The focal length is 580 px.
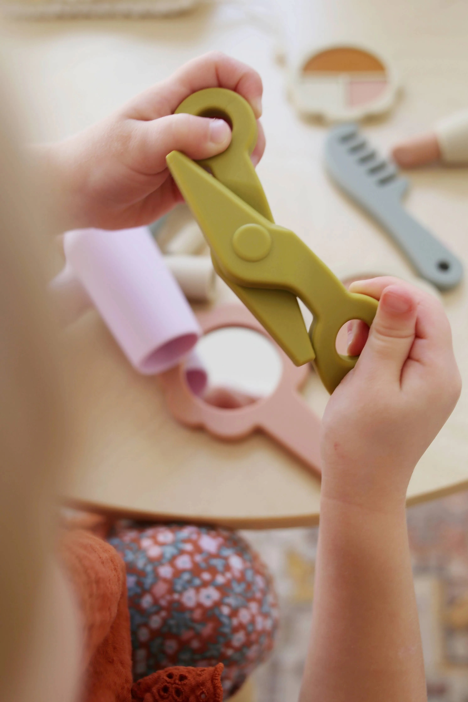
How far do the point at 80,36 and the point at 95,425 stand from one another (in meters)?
0.45

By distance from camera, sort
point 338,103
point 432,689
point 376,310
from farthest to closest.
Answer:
1. point 432,689
2. point 338,103
3. point 376,310

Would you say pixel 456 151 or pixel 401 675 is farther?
pixel 456 151

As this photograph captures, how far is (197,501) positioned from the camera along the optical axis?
385 millimetres

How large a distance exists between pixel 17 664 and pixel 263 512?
18 cm

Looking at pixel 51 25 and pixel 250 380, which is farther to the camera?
pixel 51 25

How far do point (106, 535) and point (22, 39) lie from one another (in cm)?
53

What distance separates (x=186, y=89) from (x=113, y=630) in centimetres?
33

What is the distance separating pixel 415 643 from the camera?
1.05 feet

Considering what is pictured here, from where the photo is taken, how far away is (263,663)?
0.59 m

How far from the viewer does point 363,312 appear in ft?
0.93

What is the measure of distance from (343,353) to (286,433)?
11 centimetres

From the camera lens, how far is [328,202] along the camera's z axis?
19.5 inches

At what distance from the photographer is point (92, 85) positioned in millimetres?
585

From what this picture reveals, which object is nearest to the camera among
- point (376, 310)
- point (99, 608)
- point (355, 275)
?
point (376, 310)

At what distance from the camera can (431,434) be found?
1.00 ft

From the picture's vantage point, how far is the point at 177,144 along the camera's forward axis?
1.00ft

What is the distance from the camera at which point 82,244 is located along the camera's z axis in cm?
43

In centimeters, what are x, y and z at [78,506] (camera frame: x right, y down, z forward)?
(-11, 11, 40)

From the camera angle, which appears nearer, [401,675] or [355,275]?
[401,675]

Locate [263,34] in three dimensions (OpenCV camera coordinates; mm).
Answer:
(31, -329, 601)

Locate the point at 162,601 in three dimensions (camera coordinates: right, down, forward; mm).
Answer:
(-51, 180, 415)

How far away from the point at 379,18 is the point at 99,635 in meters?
0.62
